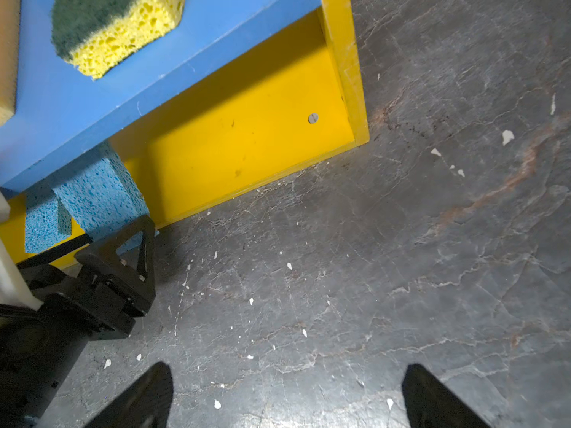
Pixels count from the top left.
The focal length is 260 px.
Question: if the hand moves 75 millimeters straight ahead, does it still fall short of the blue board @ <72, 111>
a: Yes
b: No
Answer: a

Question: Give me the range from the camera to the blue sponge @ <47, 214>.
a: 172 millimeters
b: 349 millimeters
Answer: b

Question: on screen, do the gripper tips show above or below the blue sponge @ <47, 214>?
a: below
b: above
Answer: a

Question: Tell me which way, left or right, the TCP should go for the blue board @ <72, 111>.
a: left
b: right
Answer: a

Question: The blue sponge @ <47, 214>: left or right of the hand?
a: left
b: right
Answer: a

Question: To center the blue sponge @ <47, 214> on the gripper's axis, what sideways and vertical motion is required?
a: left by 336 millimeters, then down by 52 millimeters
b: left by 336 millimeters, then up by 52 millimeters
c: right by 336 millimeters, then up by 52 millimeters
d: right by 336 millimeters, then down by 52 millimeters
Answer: a

